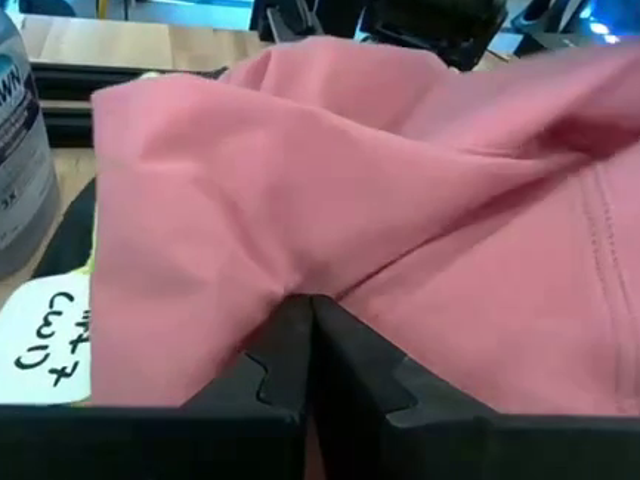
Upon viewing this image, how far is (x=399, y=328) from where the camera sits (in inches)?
4.37

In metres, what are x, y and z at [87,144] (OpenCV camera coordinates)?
(-0.168, -0.069, 0.327)

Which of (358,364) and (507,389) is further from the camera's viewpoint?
(507,389)

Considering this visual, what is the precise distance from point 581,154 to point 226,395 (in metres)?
0.109

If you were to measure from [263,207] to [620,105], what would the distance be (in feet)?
0.300

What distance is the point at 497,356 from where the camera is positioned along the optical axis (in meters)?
0.110

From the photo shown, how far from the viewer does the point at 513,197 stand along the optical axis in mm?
120

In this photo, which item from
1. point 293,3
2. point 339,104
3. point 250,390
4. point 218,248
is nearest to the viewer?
point 250,390

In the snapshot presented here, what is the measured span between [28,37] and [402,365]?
17.61 inches

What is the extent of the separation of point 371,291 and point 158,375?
0.168 ft

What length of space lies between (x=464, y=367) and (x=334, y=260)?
3.7 centimetres

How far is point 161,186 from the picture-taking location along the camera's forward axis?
0.313 feet

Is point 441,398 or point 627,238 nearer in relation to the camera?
point 441,398

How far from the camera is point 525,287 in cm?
11.4

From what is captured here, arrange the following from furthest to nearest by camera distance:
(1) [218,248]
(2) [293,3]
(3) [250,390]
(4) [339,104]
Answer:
(2) [293,3], (4) [339,104], (1) [218,248], (3) [250,390]

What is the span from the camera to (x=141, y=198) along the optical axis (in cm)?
9.4

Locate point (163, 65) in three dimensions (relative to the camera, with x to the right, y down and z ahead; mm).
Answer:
(-139, -154, 407)

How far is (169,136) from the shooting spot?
0.326 feet

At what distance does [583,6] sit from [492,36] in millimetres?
2719

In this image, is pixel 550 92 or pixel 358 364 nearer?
pixel 358 364

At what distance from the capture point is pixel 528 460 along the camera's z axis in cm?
3.7

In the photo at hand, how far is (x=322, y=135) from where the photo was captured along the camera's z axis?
0.107 metres

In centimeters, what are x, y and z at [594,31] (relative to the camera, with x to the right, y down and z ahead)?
(135.5, -103.9, 252.6)
